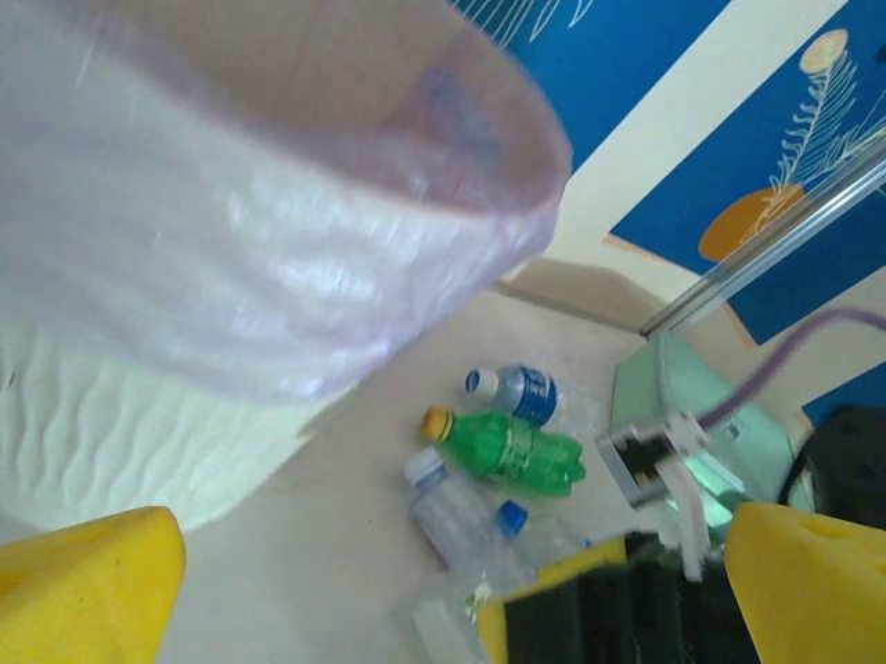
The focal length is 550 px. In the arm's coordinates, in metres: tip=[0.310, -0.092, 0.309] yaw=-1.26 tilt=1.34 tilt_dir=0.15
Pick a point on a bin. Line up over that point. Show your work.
Bin: pixel (265, 249)
Spot straight below the gripper: below the picture
Error right in the picture ≈ -0.046 m
Error up in the picture ≈ 0.072 m
Picture right, in the arm's axes = (cos(yaw), sin(yaw)) = (cos(-1.26), sin(-1.26)) = (0.306, -0.952)
Picture up, in the arm's axes = (-sin(yaw), cos(yaw)) = (0.952, 0.306)
Move = error right · picture right + error up · picture up = -0.046 · (0.306, -0.952) + 0.072 · (0.952, 0.306) = (0.054, 0.066) m
New position = tip + move = (0.310, -0.092) + (0.054, 0.066) = (0.364, -0.026) m
Distance to move = √(0.054² + 0.066²) = 0.085 m
Already lined up (within 0.02 m)? 0.085 ≥ 0.02, so no
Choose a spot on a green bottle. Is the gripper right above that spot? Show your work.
Green bottle: pixel (512, 451)
Spot straight below the gripper: below the picture
Error right in the picture ≈ 0.221 m
Error up in the picture ≈ 0.246 m
Picture right, in the arm's axes = (cos(yaw), sin(yaw)) = (cos(-1.26), sin(-1.26)) = (0.306, -0.952)
Picture up, in the arm's axes = (-sin(yaw), cos(yaw)) = (0.952, 0.306)
Move = error right · picture right + error up · picture up = 0.221 · (0.306, -0.952) + 0.246 · (0.952, 0.306) = (0.302, -0.135) m
New position = tip + move = (0.310, -0.092) + (0.302, -0.135) = (0.612, -0.227) m
Distance to move = √(0.302² + (-0.135)²) = 0.331 m
Lined up (within 0.02 m)? 0.331 ≥ 0.02, so no
